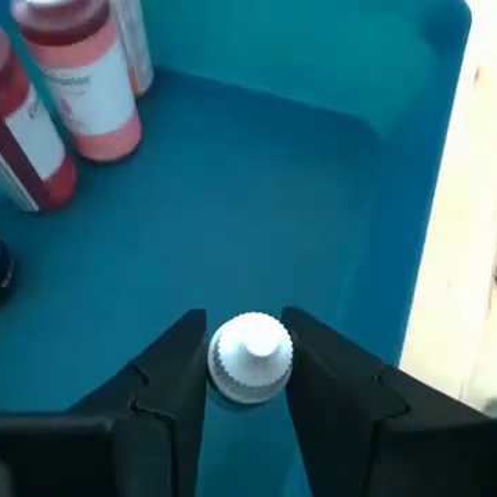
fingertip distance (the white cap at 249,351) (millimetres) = 26
